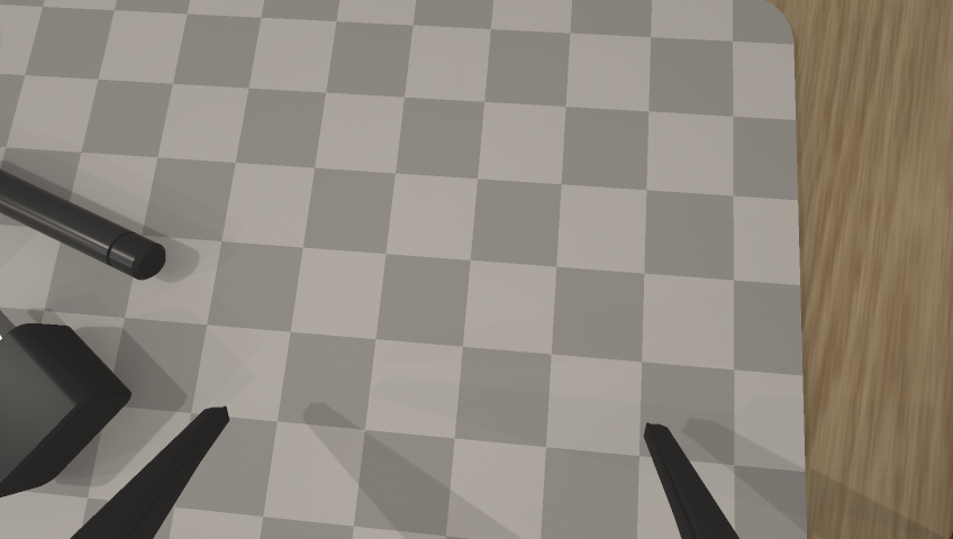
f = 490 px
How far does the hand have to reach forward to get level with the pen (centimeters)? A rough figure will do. Around 3 centimeters
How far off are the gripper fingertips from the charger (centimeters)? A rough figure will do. Around 9 centimeters
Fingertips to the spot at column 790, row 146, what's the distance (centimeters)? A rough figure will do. Around 12 centimeters
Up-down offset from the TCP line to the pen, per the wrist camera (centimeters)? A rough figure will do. Up by 3 centimeters
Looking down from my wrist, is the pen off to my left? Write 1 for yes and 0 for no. 1
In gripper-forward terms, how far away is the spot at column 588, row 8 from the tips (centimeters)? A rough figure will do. Around 8 centimeters
